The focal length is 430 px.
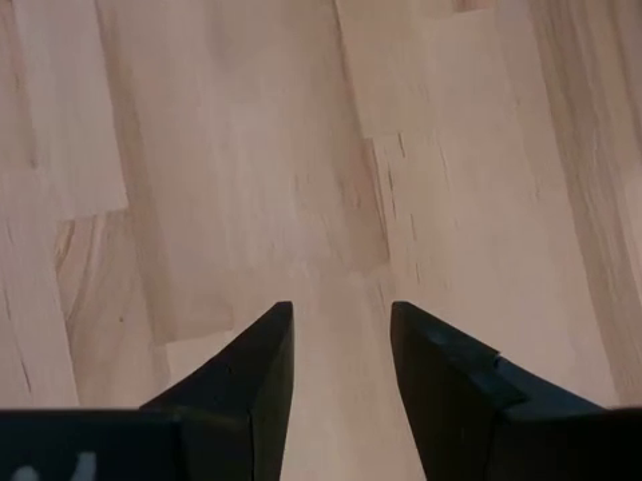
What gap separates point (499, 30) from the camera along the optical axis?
0.26 m

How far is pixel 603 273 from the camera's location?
0.26 m

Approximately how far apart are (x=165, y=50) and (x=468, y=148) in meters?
0.19

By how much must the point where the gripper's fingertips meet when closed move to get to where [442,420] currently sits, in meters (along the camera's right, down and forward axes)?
(0.014, 0.013, -0.033)

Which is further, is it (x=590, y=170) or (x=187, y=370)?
(x=590, y=170)

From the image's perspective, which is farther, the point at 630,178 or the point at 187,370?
the point at 630,178

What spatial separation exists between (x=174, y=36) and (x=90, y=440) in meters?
0.26

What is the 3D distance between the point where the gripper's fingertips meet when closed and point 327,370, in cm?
14.3

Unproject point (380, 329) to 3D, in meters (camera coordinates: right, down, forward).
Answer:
(0.033, 0.050, 0.245)

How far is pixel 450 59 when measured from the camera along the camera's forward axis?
259 mm

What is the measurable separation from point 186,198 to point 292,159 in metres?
0.06

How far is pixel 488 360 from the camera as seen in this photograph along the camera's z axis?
7.3cm

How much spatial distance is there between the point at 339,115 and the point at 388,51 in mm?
49

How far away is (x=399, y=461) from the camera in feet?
0.79

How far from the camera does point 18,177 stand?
23.9 cm

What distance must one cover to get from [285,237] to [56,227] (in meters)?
0.13

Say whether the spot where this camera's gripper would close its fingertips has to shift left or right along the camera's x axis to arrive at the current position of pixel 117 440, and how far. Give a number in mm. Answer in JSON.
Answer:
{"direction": "left", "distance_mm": 23}

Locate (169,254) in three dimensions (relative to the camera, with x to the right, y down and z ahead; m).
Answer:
(-0.086, 0.008, 0.241)

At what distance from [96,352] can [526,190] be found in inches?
10.30

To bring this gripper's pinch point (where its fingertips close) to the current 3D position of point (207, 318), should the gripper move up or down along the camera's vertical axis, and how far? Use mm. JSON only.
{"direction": "down", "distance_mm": 25}

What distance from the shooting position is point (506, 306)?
25.0 centimetres

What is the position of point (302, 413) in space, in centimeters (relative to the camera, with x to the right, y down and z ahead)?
(-1.0, 9.6, 23.9)

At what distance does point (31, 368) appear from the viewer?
232 millimetres

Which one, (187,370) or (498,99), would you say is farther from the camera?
(498,99)

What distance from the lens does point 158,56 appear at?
0.816 ft
